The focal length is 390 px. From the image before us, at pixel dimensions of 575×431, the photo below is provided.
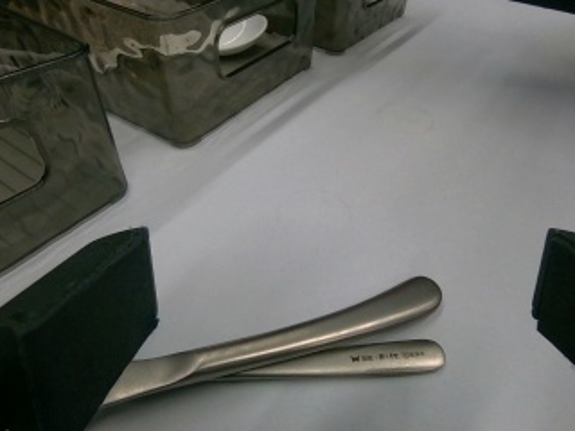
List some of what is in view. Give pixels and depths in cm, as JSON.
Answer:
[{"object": "cutlery handle", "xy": [387, 356], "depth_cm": 15.2}]

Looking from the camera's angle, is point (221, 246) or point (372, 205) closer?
point (221, 246)

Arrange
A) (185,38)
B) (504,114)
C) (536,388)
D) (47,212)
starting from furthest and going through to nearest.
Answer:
(504,114) → (185,38) → (47,212) → (536,388)

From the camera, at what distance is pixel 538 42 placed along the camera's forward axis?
0.385 meters

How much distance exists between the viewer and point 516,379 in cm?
15.0

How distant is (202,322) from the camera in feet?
0.536

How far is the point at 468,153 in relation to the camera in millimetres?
252

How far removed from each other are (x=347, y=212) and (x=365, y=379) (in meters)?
0.090

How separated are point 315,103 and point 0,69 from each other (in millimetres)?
188

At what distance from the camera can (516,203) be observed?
0.220 meters

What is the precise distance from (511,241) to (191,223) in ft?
0.550

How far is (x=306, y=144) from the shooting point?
251mm

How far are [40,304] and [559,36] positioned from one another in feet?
1.682

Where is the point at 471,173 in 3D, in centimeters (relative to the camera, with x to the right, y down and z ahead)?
(11.6, -2.7, 23.8)

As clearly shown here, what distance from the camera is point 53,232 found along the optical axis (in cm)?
18.5

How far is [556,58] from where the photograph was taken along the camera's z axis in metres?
0.361

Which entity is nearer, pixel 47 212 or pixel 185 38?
pixel 47 212

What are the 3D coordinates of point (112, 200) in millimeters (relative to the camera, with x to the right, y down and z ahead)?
(-90, -8, 206)
